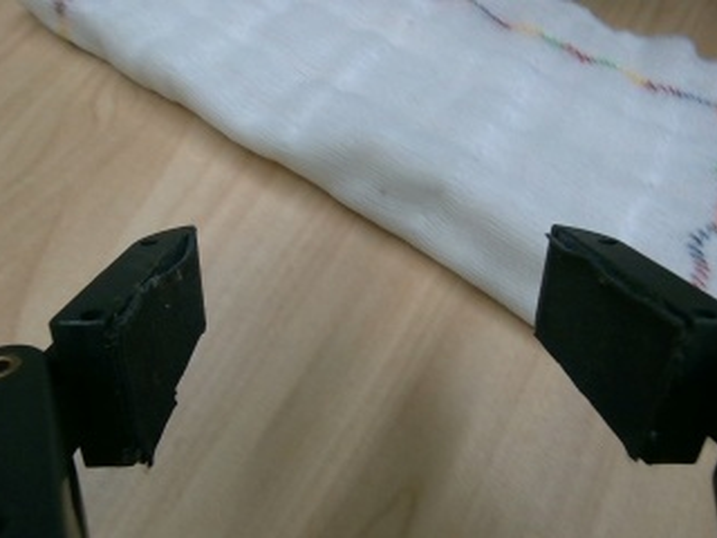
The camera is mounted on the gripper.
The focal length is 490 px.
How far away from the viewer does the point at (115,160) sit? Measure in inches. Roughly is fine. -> about 6 inches
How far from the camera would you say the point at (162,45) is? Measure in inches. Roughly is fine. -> about 7 inches
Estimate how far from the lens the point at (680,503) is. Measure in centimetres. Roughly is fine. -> about 13 centimetres
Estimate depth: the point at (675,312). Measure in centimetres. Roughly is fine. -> about 6 centimetres
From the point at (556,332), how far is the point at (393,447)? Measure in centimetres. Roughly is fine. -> about 6 centimetres
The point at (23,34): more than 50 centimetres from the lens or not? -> no
